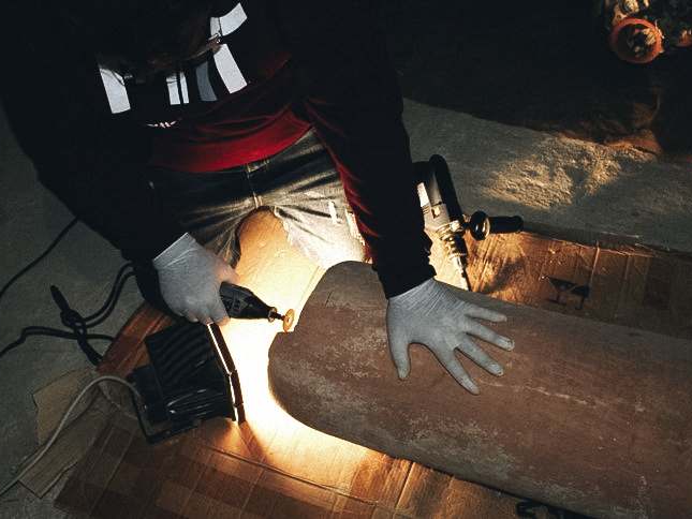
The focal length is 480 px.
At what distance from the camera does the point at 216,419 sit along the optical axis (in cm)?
140

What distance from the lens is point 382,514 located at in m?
1.22

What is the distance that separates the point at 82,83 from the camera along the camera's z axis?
1.09 metres

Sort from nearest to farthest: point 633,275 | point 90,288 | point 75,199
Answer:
1. point 75,199
2. point 633,275
3. point 90,288

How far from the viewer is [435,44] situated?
230 centimetres

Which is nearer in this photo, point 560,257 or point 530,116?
point 560,257

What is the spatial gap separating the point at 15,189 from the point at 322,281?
1.79 metres

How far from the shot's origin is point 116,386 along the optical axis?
1.49 m

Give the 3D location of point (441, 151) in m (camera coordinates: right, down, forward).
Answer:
(0.38, -0.42, 1.91)

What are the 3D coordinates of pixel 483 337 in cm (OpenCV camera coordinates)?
(27, 15, 95)

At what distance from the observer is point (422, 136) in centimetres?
197

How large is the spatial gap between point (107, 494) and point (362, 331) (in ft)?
2.99

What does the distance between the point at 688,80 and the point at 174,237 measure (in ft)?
6.96

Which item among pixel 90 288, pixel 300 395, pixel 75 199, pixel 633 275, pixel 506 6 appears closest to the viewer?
pixel 300 395

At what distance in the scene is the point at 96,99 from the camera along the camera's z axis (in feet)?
3.72

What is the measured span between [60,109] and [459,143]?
54.8 inches

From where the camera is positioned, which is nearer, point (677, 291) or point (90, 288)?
point (677, 291)

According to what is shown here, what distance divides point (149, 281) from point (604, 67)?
204 cm

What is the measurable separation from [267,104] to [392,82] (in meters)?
0.42

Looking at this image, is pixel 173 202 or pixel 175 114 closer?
pixel 175 114

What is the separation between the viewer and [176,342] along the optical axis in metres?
1.36

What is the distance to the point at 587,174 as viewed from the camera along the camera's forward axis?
178 cm

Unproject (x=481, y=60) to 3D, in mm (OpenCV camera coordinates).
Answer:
(612, -901, 2205)
